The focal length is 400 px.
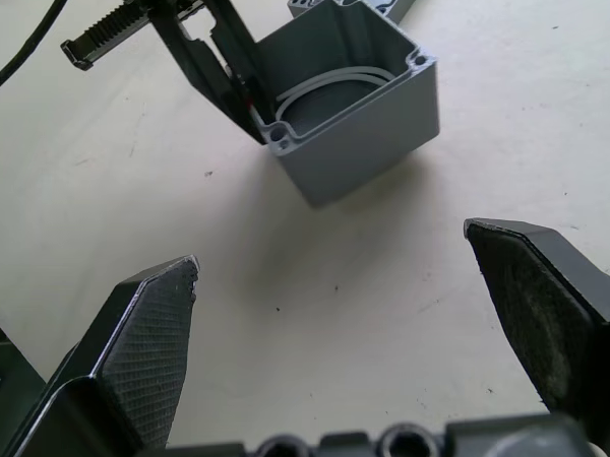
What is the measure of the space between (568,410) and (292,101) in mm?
185

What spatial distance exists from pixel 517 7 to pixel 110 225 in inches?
10.76

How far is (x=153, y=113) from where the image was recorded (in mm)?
287

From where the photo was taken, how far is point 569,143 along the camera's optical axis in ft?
0.565

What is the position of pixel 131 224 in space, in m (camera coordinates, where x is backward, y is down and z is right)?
(-0.246, -0.002, -0.108)

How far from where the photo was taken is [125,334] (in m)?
0.067

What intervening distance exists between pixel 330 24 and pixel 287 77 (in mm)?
35

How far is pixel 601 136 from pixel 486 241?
0.397 feet

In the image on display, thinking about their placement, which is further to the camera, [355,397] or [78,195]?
[78,195]

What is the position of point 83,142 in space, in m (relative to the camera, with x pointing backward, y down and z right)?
(-0.298, -0.065, -0.168)

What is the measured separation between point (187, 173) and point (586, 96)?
0.705ft

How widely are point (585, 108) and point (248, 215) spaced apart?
6.61 inches

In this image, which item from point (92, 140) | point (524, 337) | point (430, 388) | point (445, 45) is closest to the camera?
point (524, 337)

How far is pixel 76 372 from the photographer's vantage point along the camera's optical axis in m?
0.060

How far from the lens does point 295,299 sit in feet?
0.590

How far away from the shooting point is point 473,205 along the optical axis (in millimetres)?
174

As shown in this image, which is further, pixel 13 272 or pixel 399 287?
pixel 13 272

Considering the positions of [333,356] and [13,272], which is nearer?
[333,356]

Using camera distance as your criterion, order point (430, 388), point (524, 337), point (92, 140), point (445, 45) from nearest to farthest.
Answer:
1. point (524, 337)
2. point (430, 388)
3. point (445, 45)
4. point (92, 140)

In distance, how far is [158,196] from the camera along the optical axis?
0.817ft

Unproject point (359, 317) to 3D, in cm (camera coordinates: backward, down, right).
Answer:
(-16.8, 3.7, 2.3)

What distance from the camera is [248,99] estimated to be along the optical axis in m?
0.182

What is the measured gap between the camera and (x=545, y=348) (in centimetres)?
7.1
